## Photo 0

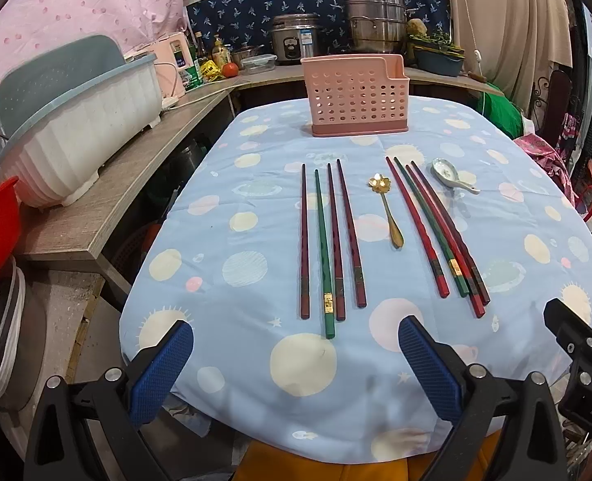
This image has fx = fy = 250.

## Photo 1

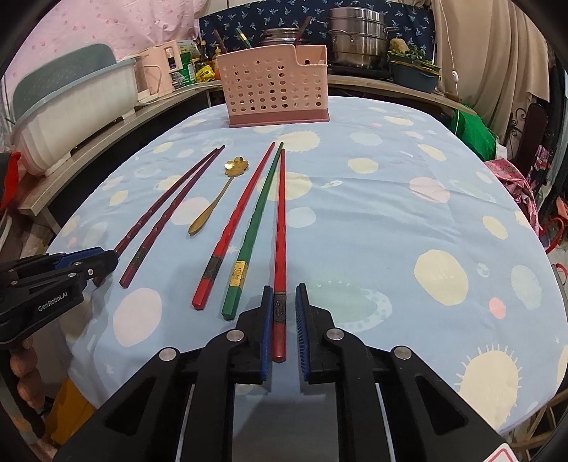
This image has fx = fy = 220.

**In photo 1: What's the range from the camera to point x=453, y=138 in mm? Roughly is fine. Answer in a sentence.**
Point x=453, y=138 sits about 307 mm away.

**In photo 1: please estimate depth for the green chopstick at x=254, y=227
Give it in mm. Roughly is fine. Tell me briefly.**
170 mm from the camera.

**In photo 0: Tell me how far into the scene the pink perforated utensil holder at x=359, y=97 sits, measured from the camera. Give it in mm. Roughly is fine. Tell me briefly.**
Depth: 369 mm.

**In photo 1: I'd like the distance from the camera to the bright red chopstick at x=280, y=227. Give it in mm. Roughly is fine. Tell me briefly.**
Approximately 167 mm.

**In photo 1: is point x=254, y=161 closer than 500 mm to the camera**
yes

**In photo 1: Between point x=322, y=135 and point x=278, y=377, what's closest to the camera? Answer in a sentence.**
The nearer one is point x=278, y=377.

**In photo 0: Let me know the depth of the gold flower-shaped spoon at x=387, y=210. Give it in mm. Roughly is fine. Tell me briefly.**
Close to 279 mm.

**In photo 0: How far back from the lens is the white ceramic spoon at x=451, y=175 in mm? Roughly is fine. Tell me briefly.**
304 mm, roughly.

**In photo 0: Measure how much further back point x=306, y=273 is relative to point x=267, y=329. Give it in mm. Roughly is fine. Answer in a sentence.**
My estimate is 33 mm.

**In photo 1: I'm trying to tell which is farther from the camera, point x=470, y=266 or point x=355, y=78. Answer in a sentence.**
Point x=355, y=78 is further away.

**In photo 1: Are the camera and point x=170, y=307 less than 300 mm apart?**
yes

